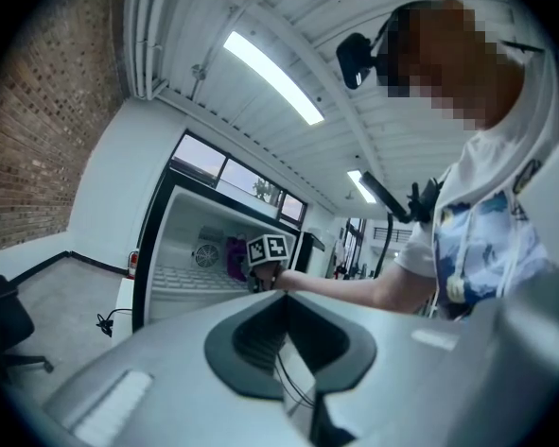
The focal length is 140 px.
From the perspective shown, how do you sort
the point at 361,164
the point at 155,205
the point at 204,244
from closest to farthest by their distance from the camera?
the point at 155,205 → the point at 204,244 → the point at 361,164

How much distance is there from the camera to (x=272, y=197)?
320.8 centimetres

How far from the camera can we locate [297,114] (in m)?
1.554

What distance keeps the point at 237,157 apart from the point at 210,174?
0.629m

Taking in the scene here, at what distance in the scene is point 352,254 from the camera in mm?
3995

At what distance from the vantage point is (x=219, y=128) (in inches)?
76.53

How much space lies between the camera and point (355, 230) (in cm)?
404.5

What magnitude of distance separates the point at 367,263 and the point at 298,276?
461.0cm

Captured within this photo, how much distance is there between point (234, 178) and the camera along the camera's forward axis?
2556 mm

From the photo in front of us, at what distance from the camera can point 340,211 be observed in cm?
399.4

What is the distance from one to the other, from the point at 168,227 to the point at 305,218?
358.2cm

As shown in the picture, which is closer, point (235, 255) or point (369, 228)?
point (235, 255)

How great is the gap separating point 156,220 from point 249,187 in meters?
2.750

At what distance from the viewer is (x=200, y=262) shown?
391 millimetres

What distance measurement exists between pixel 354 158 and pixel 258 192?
1.915m

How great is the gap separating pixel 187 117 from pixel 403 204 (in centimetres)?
443.4

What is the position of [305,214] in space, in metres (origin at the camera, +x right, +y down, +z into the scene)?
(0.715, -0.258, 3.813)

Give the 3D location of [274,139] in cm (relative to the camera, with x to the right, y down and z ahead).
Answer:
(-8.0, -138.5, 215.0)

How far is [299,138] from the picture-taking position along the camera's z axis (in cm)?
198.6

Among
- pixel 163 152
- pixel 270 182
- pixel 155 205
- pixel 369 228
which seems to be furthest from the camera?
pixel 369 228

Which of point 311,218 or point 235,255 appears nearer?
point 235,255

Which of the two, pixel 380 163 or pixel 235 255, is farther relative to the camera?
pixel 380 163

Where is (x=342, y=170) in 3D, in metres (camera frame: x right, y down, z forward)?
(1.165, -0.979, 2.416)
